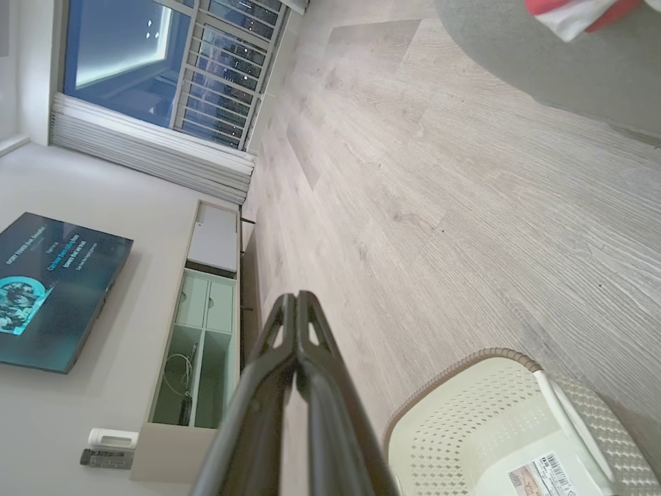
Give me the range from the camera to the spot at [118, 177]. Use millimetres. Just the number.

3270

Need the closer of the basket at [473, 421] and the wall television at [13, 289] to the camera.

basket

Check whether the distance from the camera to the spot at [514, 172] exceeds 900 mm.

no

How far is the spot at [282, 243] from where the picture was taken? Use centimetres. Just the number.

196.7

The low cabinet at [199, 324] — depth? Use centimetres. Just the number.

166.9

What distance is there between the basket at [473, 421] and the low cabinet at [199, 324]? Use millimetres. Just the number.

1431

